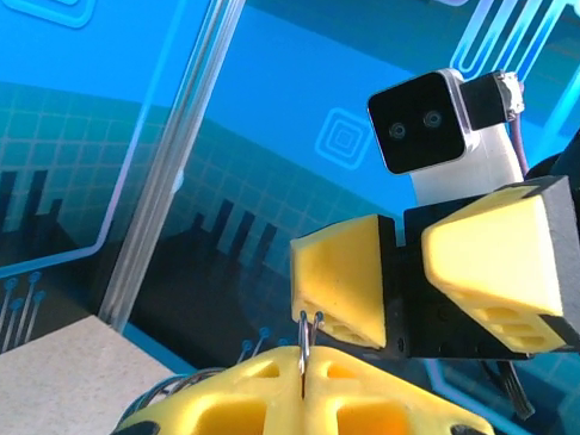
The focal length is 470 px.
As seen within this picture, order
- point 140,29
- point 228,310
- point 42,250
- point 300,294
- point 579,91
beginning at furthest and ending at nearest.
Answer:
1. point 228,310
2. point 42,250
3. point 140,29
4. point 579,91
5. point 300,294

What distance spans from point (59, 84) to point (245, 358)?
0.512m

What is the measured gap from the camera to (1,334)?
2.186 ft

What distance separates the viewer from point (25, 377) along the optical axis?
0.664 metres

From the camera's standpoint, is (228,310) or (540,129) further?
(228,310)

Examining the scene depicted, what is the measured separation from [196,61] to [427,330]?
24.79 inches

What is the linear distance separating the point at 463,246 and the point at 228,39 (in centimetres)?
67.8

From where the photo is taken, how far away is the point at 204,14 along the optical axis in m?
0.702

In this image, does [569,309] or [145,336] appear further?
[145,336]

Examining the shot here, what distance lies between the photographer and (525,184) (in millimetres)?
165

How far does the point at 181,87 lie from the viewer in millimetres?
734

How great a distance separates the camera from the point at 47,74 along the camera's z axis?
526mm

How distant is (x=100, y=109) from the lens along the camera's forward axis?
2.034 ft

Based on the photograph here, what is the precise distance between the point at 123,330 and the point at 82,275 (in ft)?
0.502

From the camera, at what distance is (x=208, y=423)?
72 millimetres

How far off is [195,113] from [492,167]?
2.029 feet

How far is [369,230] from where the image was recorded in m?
0.198

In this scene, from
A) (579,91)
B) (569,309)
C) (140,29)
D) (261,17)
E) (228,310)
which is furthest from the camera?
(228,310)

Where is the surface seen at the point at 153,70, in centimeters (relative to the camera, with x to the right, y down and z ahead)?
(-19.9, -21.4, 67.0)

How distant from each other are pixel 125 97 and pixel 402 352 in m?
0.575

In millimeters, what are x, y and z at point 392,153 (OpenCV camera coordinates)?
(49, -31, 223)

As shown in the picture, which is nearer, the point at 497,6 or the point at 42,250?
the point at 497,6

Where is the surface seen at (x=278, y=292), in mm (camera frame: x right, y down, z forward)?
(-18, 121, 759)
